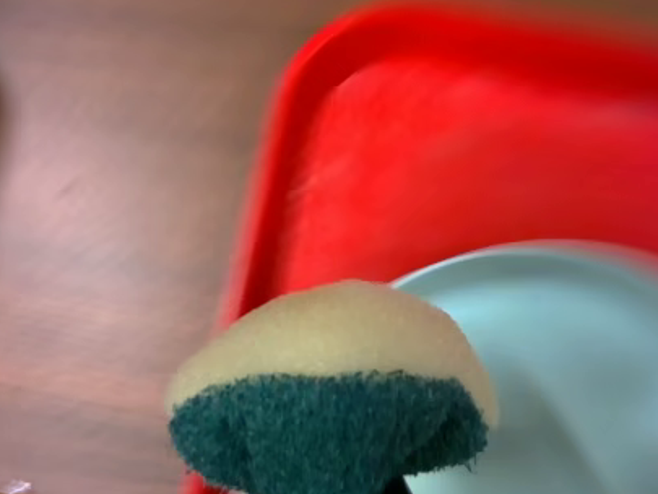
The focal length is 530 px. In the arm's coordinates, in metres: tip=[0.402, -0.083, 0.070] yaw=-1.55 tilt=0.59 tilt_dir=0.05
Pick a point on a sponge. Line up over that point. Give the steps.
Sponge: at (329, 413)
Where the gripper would land: (328, 463)
Offset right in the picture ~ 0.000 m
Offset up in the picture ~ 0.012 m
Picture right, in the arm's axes = (cos(yaw), sin(yaw)) = (cos(-1.55), sin(-1.55)) = (0.021, -1.000)
Picture up, in the arm's axes = (-sin(yaw), cos(yaw)) = (1.000, 0.021)
Move = offset right * picture right + offset up * picture up = 0.000 * (0.021, -1.000) + 0.012 * (1.000, 0.021) = (0.012, 0.000) m
Target = tip + move = (0.402, -0.083) + (0.012, 0.000) = (0.414, -0.083) m
Length of the move = sqrt(0.012**2 + 0.000**2) = 0.012 m
Lined up to begin with (within 0.02 m)? 0.012 < 0.02, so yes
